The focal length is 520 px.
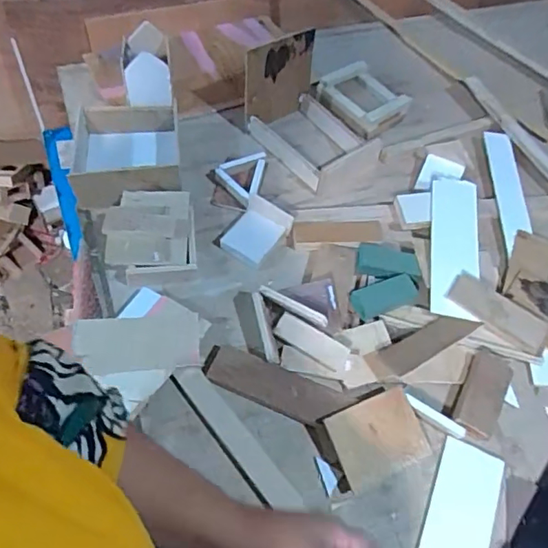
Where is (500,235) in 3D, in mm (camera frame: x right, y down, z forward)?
(319, -54, 730)

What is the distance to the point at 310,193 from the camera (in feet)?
2.486

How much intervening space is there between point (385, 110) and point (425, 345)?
409 mm

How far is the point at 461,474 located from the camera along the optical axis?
0.558 metres

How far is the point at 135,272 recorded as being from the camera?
637mm

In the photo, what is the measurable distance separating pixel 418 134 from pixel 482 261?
250mm

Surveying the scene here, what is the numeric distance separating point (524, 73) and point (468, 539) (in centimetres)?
81.7

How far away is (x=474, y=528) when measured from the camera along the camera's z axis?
0.527 m

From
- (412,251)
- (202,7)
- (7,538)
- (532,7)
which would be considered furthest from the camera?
(202,7)

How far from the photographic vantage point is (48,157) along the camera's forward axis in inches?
52.47

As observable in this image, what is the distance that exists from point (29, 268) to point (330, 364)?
1131 millimetres

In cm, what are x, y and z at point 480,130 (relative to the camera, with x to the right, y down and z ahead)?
(33.7, -23.4, 84.5)

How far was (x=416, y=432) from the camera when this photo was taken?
55.7 centimetres

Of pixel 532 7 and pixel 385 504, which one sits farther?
pixel 532 7

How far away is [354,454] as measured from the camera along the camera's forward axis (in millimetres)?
545

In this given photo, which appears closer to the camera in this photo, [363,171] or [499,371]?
[499,371]

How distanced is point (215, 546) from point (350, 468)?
0.211 metres

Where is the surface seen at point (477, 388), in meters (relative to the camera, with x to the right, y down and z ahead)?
(0.232, 0.131, 0.592)

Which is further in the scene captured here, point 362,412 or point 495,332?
point 495,332

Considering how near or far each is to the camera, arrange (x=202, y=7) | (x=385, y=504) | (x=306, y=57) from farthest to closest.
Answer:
(x=202, y=7) → (x=306, y=57) → (x=385, y=504)

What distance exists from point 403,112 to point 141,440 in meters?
0.673

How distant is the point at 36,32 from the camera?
1.142 meters

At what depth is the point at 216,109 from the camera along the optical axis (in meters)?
0.839
